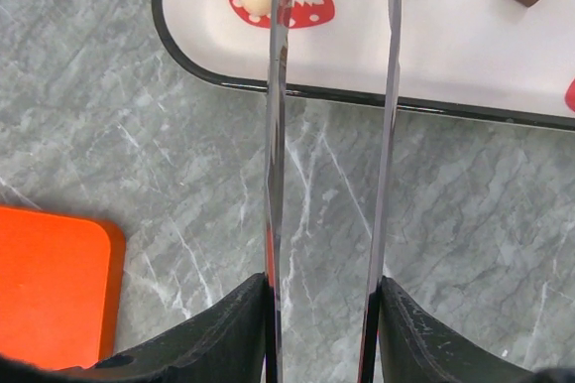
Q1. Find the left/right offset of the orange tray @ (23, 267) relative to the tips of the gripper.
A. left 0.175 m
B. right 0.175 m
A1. A

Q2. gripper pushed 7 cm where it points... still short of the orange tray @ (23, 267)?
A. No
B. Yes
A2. A

